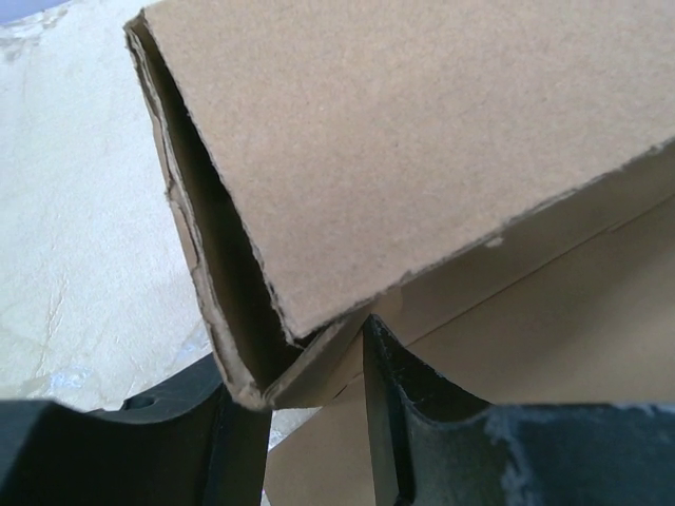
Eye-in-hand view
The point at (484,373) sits 22.4 centimeters from the camera.
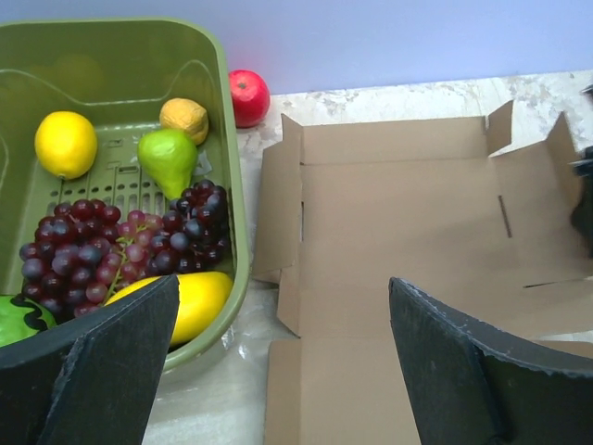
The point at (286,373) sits 38.0 centimeters from the camera.
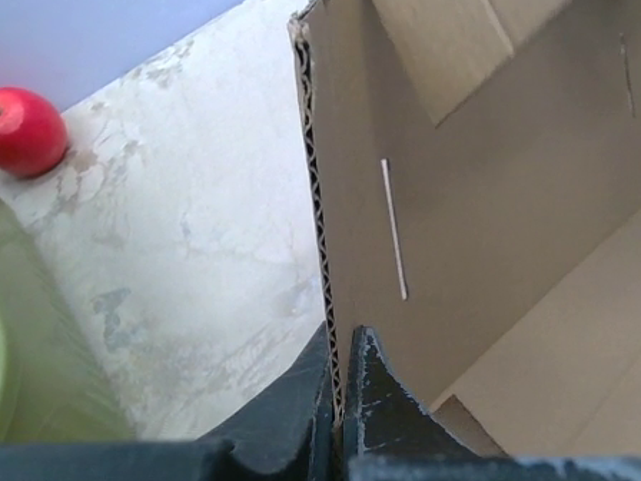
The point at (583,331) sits 31.8 centimeters from the camera.
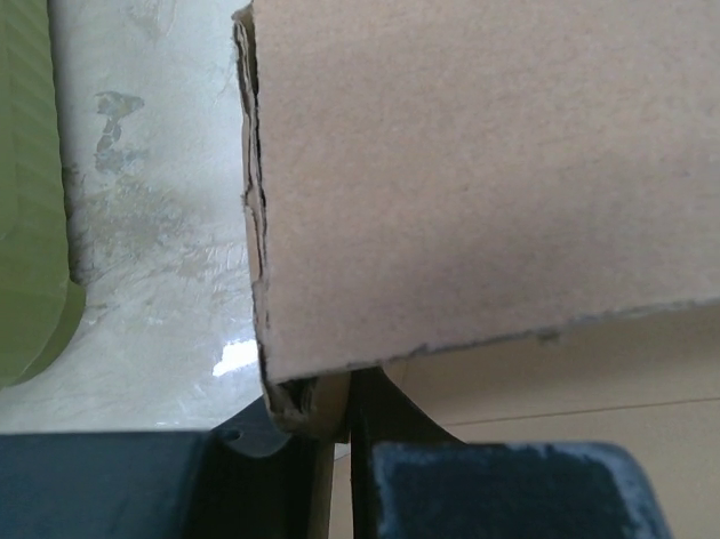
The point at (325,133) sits 6.2 centimeters from the camera.
